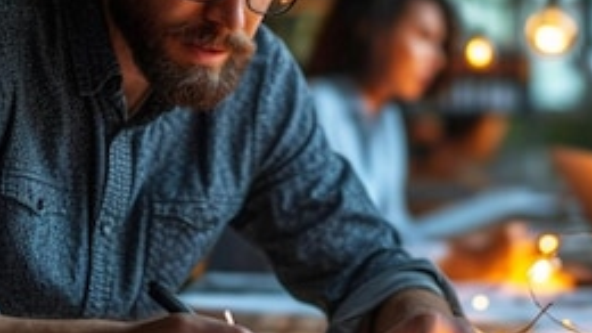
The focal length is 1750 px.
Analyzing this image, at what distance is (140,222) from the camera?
8.18ft

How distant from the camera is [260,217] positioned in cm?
274

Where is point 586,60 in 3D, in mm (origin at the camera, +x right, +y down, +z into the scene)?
(1358, -495, 8158)

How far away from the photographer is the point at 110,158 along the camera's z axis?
2.40 meters

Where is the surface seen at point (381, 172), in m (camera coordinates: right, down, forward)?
(0.26, 0.02, 5.23)

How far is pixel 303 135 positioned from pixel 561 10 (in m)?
3.21

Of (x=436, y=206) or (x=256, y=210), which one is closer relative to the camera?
(x=256, y=210)

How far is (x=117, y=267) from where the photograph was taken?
8.07 ft

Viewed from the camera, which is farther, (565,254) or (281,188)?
(565,254)

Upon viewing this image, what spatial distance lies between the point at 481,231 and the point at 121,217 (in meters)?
3.11

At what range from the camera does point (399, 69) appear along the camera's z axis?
5153 mm

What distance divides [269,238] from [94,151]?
44 cm

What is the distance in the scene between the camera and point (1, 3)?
7.54 feet

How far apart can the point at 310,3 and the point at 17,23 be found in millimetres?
6161

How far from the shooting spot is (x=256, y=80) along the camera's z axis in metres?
2.65

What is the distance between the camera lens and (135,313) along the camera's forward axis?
2528 millimetres

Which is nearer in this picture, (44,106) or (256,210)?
(44,106)

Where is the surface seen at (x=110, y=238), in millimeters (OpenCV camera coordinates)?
(-256, 99, 2437)

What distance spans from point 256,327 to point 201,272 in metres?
1.24

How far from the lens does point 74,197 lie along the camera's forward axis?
2.39 metres

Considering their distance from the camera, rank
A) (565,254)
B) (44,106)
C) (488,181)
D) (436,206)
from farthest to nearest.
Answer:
(488,181)
(436,206)
(565,254)
(44,106)

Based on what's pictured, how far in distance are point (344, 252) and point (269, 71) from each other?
0.97 feet

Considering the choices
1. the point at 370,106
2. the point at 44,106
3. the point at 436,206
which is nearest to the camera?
the point at 44,106
